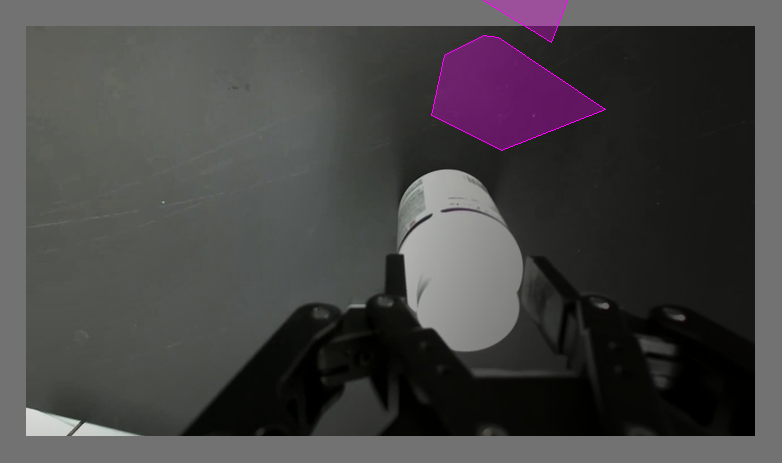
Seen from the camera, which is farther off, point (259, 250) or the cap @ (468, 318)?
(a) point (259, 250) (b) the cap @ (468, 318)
(a) point (259, 250)
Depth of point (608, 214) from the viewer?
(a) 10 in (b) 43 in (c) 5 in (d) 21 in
(a) 10 in
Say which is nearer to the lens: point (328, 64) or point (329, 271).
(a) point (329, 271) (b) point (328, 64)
(b) point (328, 64)
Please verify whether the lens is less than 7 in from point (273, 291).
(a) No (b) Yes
(a) No
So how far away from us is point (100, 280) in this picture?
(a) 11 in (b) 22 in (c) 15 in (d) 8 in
(a) 11 in
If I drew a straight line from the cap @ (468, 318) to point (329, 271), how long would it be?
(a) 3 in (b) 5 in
(b) 5 in
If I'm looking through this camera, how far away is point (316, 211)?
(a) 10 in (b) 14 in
(a) 10 in
